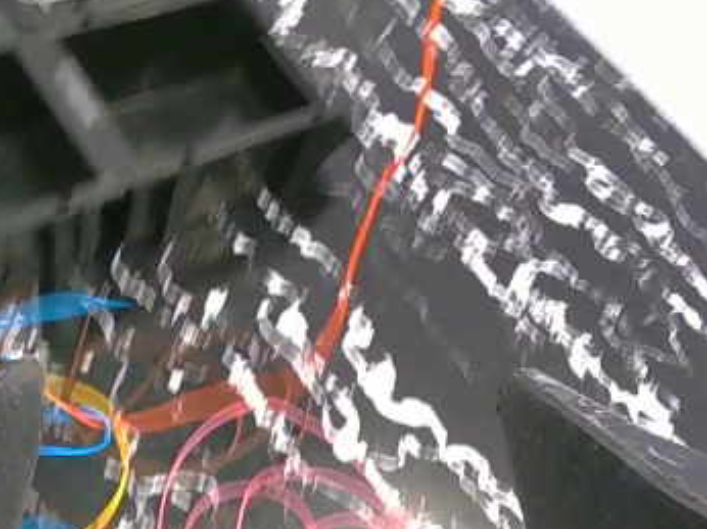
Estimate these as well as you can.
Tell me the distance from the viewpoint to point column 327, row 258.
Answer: Approximately 0.511 m.
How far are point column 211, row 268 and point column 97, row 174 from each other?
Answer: Approximately 0.103 m.
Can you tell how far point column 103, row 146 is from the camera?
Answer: Approximately 0.402 m.
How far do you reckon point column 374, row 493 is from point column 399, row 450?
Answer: Approximately 0.031 m.
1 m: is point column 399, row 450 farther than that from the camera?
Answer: No.
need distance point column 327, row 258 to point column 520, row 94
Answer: Approximately 0.255 m.
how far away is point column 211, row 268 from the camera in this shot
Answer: Approximately 0.477 m.
